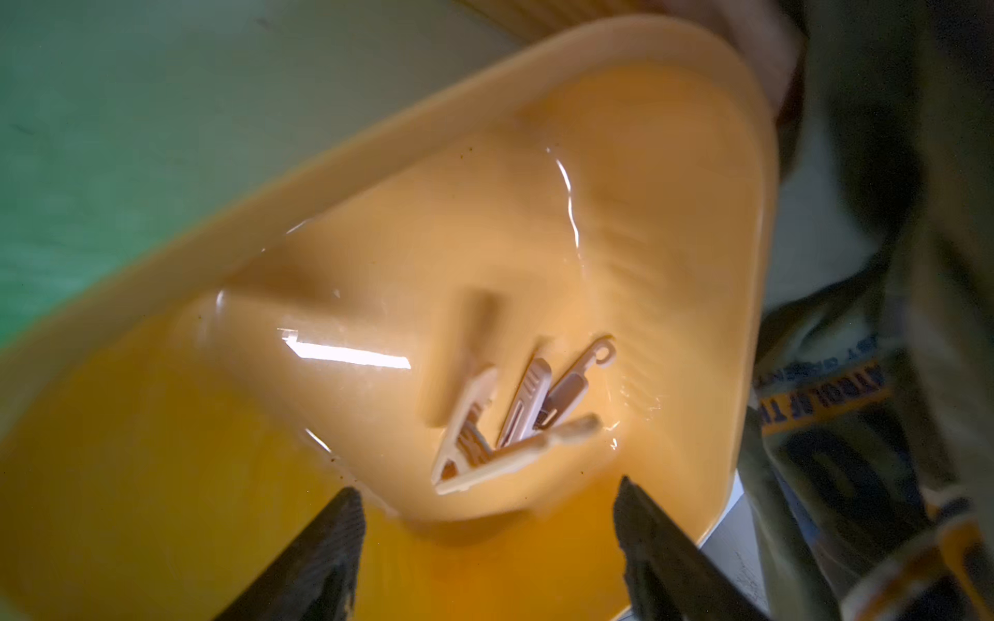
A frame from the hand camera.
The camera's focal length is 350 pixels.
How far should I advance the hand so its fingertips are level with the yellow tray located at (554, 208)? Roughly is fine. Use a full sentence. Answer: In the pointing direction, the distance still to close between the jaws and the yellow tray located at (554, 208) is 7 centimetres.
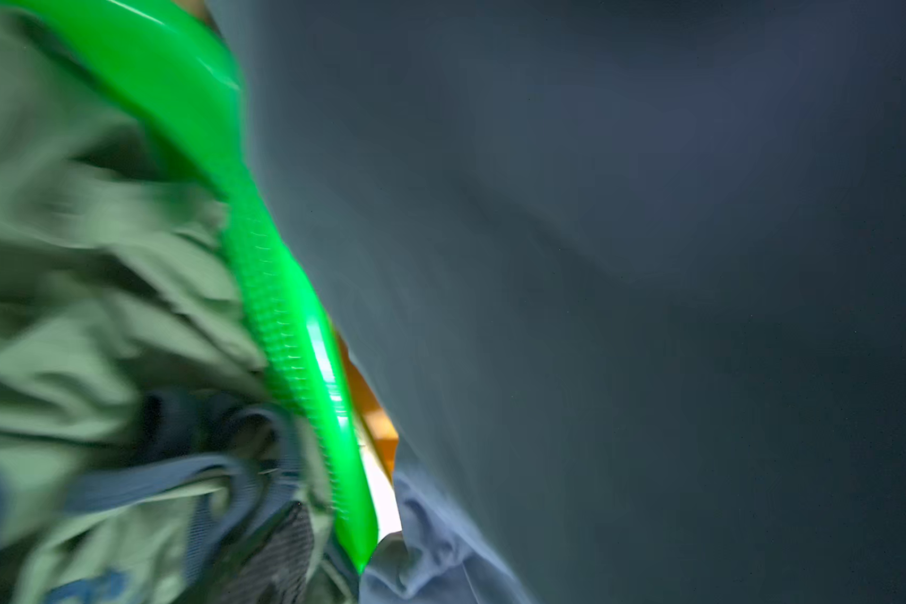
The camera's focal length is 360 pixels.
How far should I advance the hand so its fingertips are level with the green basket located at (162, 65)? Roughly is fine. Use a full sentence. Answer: In the pointing direction, the distance still to close between the jaws and the green basket located at (162, 65) is 13 centimetres.
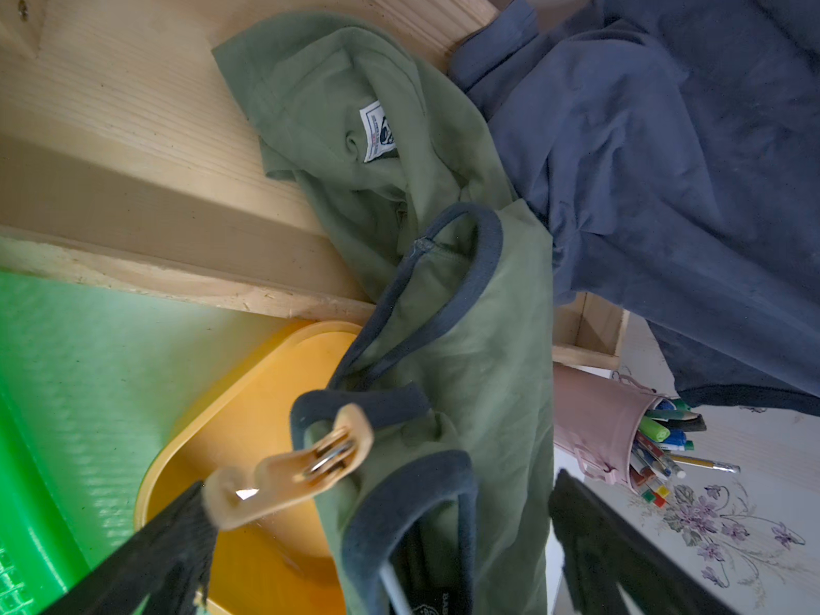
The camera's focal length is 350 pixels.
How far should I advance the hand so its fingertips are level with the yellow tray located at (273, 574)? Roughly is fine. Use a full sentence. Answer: In the pointing direction, the distance still to close between the jaws and the yellow tray located at (273, 574) is 8 centimetres.
